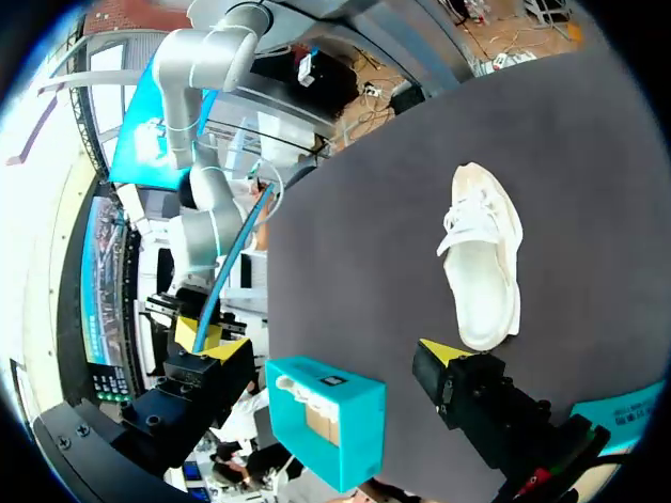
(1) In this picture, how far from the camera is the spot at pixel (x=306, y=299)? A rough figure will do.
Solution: 0.72 metres
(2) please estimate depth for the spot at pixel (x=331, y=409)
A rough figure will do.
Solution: 0.45 metres
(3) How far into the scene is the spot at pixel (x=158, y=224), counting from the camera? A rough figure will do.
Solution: 5.53 metres
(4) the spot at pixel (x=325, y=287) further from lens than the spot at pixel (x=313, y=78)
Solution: No
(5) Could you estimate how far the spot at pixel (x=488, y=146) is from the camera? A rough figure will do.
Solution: 0.31 metres
